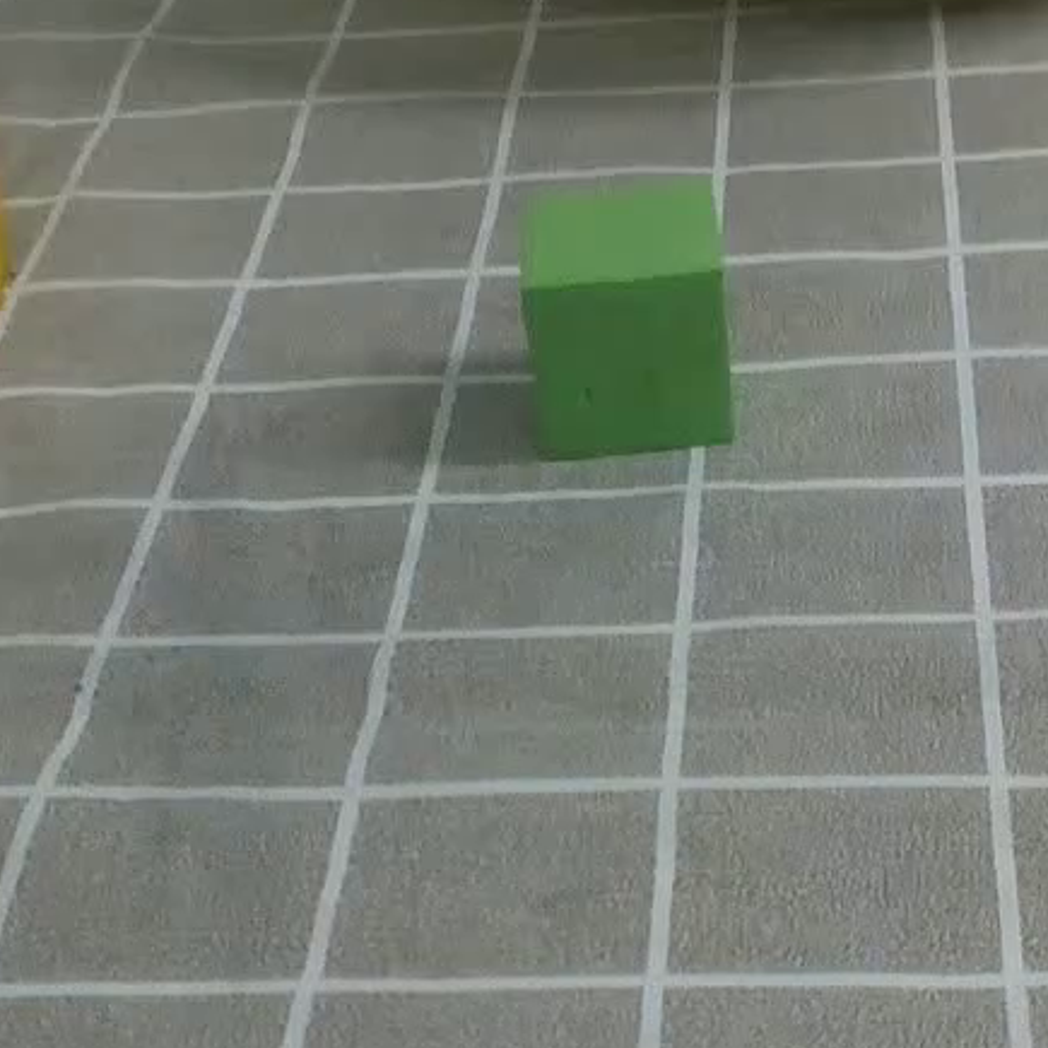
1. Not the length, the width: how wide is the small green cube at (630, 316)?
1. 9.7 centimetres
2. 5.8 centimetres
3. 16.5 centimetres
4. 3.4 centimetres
4
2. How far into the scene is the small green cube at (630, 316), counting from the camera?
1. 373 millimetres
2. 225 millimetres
1
